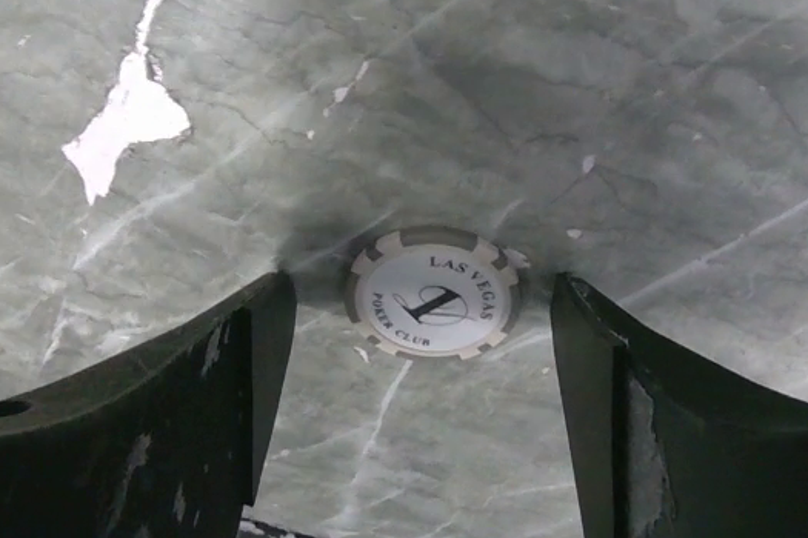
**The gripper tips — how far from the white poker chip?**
The white poker chip is 0.4 cm away.

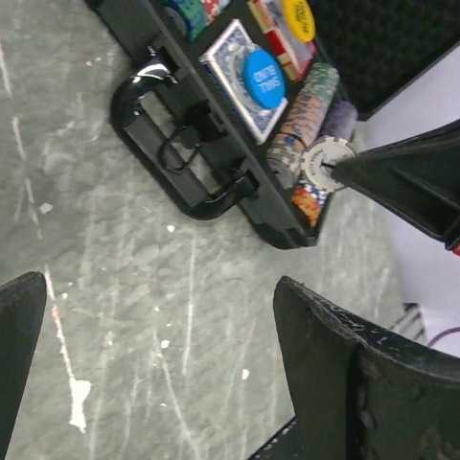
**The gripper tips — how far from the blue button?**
The blue button is 25.4 cm away.

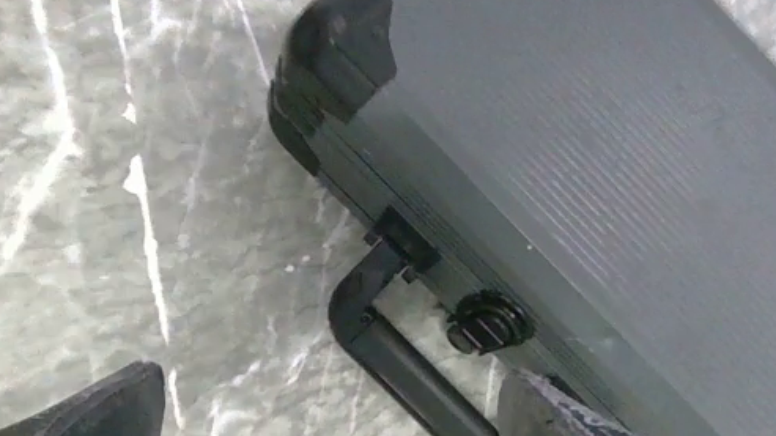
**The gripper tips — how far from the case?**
The case is 21.3 cm away.

